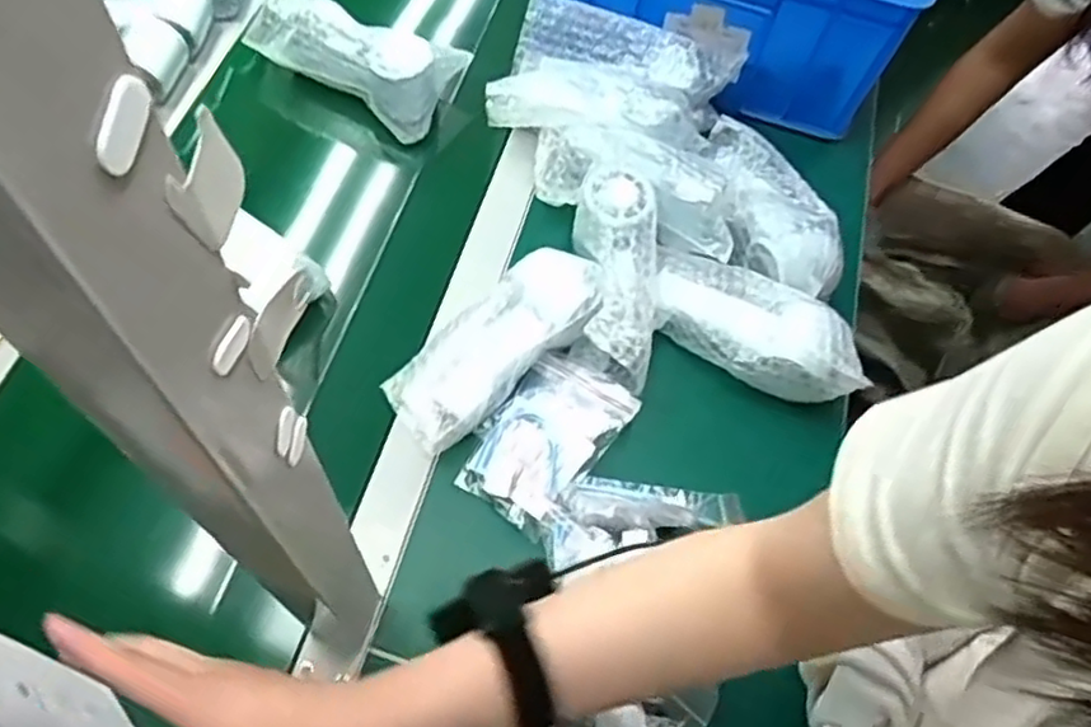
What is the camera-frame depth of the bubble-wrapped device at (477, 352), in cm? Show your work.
Opposite edges: (407, 430), (590, 262)
Real span parallel to the image plane ≈ 19.2 cm
Apparent span = √((590 - 407)² + (430 - 262)²) = 248 px
Focal length ≈ 790 px
Depth = focal length · real span / apparent span = 790 · 19.2 / 248 = 61.2 cm
